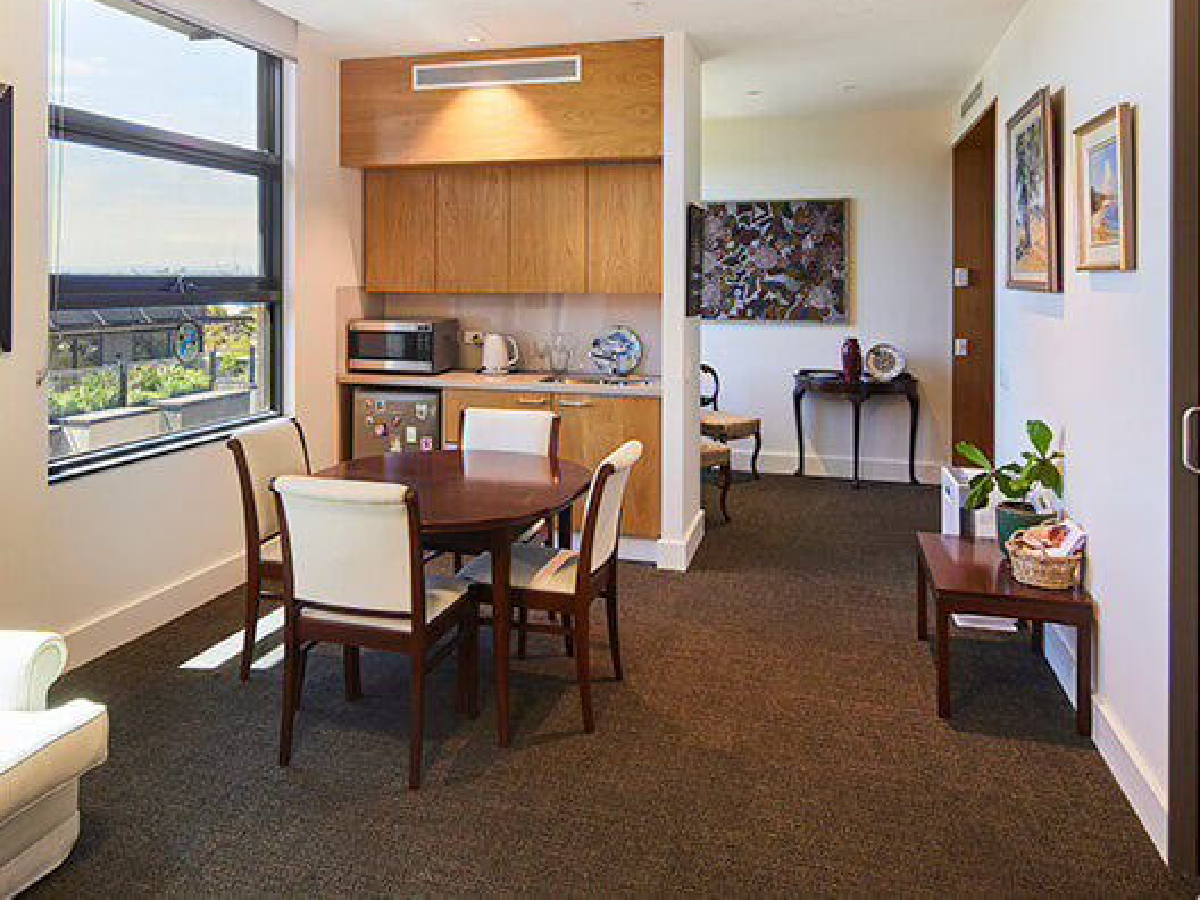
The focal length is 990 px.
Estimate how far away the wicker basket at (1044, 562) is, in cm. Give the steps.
Opposite edges: (1006, 559), (1082, 572)
Real span ≈ 24.2 cm
Apparent span = √((1082 - 1006)² + (572 - 559)²) = 77 px
Depth = focal length · real span / apparent span = 990 · 24.2 / 77 = 311.1 cm
